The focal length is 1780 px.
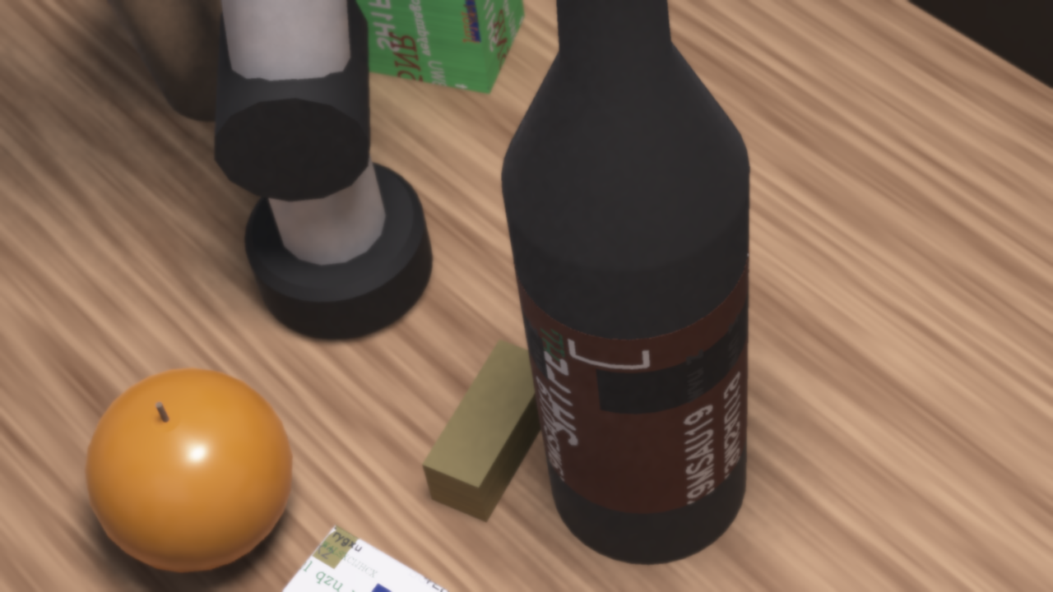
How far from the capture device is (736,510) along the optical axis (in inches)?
26.58

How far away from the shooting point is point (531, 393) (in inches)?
27.08

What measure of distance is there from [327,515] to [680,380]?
18.7cm

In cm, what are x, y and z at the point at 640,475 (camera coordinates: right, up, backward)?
(3.9, -6.2, -61.6)

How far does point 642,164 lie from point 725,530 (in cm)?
21.8

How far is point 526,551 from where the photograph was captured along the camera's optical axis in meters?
0.68

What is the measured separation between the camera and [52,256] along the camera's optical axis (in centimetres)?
78.6

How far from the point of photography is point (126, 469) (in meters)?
0.64

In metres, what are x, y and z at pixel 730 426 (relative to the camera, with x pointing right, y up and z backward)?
(0.071, -0.045, -0.619)

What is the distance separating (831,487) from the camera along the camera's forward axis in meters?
0.68

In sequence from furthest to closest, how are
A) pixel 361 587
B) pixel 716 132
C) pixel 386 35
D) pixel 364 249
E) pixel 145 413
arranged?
pixel 386 35 → pixel 364 249 → pixel 145 413 → pixel 361 587 → pixel 716 132

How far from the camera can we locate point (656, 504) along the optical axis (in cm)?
63.3

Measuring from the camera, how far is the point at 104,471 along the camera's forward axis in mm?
645

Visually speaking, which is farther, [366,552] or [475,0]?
[475,0]

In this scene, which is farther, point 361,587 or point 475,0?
point 475,0

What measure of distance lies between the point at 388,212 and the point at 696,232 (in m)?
0.24

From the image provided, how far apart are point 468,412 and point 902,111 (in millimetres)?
250

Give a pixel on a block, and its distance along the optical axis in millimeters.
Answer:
(485, 436), 678 millimeters
